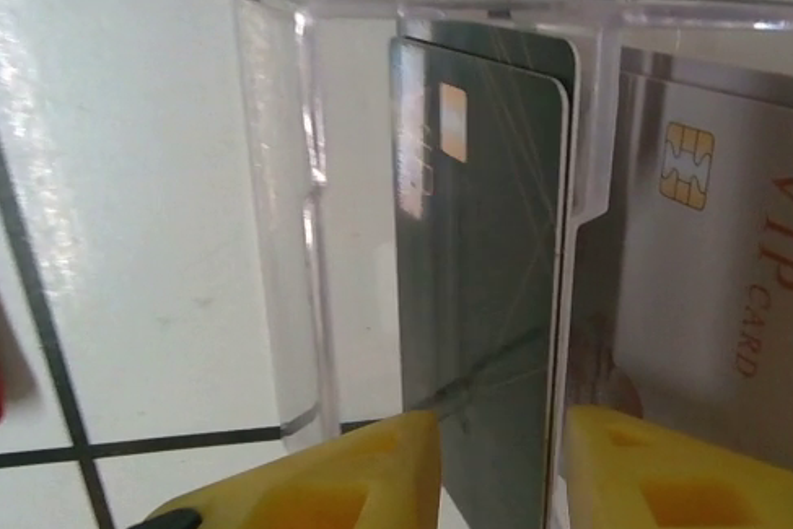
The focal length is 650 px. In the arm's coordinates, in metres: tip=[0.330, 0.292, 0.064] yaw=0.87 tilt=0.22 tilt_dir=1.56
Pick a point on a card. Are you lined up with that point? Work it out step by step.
Card: pixel (479, 246)
Going straight down, the gripper lands at: (499, 428)
Gap right in the image: about 0.000 m
Gap up in the image: about 0.025 m
Image right, in the arm's axes = (cos(yaw), sin(yaw)) = (cos(0.87), sin(0.87)) = (0.645, 0.764)
Image up, in the arm's axes = (-sin(yaw), cos(yaw)) = (-0.764, 0.645)
Move = gap right * image right + gap up * image up = 0.000 * (0.645, 0.764) + 0.025 * (-0.764, 0.645) = (-0.019, 0.016) m
Target = tip + move = (0.330, 0.292) + (-0.019, 0.016) = (0.311, 0.308) m
Distance to move = sqrt((-0.019)^2 + 0.016^2) = 0.025 m
Lined up (within 0.02 m)? 0.025 >= 0.02, so no
